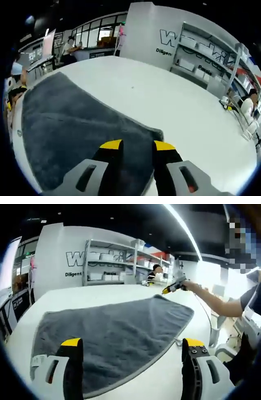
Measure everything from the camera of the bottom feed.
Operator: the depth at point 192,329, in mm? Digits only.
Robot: 253
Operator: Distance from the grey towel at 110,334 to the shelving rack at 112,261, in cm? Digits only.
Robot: 242.1
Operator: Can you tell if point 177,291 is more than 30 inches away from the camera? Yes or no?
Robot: Yes
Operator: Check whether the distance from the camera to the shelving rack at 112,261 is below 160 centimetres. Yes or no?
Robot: No
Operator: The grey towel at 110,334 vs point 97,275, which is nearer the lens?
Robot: grey towel at 110,334
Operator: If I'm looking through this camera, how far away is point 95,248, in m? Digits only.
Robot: 2.232
